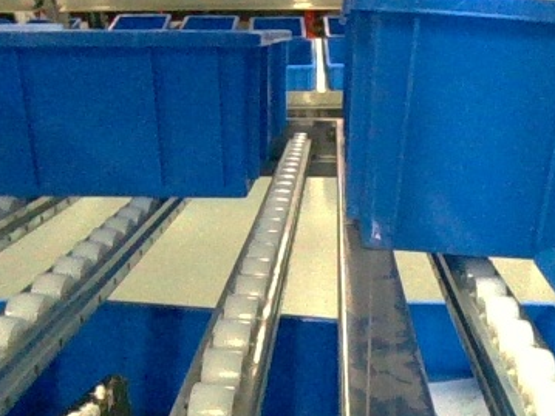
depth reading for the conveyor at pixel (237, 333): 15.1 inches
distant one of pixel (8, 240), pixel (537, 57): Pixel (8, 240)
pixel (404, 392) depth from viewpoint: 11.8 inches
distance from pixel (181, 92) to the conveyor at pixel (237, 333): 13.1 inches
pixel (492, 302) camera range: 15.9 inches
pixel (181, 92) or pixel (432, 189) in front: Pixel (432, 189)
pixel (71, 308) distance from viewpoint: 18.5 inches
